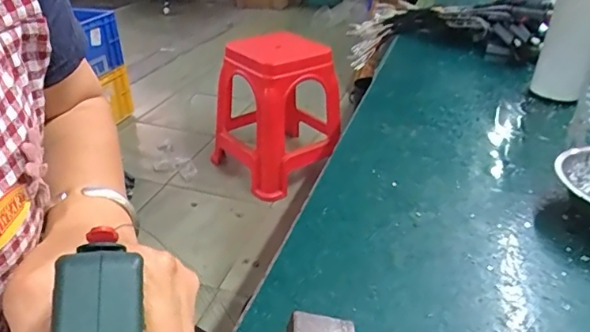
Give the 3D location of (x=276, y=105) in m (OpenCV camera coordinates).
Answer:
(-0.058, -0.190, 1.524)

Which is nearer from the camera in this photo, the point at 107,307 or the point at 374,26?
the point at 107,307

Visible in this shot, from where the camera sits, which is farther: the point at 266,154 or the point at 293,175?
the point at 293,175

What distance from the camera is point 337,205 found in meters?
0.428

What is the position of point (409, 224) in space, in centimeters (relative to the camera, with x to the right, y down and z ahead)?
(9.7, 4.9, 41.0)

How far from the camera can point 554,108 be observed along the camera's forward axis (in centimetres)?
59.3

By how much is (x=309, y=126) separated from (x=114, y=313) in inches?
70.53

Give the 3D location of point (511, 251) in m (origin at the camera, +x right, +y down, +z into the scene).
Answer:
(0.169, 0.067, 0.380)

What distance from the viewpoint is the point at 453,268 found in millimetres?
363

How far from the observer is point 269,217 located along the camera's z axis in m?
1.659

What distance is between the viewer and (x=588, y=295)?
1.136 ft

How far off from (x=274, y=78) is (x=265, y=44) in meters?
0.172

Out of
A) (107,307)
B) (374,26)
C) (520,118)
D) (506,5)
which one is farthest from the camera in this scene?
(374,26)

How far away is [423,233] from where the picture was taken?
402 mm

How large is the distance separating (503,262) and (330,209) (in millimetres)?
143

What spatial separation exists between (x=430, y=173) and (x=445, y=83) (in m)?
0.267

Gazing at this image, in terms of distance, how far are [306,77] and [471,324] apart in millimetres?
1363

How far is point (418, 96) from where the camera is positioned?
64.6cm

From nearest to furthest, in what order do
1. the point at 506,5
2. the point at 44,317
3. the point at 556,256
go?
the point at 44,317 → the point at 556,256 → the point at 506,5

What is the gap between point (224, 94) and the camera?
1.731 m

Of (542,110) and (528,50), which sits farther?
(528,50)

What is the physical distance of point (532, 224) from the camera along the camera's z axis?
0.415 m

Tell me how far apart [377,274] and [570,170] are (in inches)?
8.60
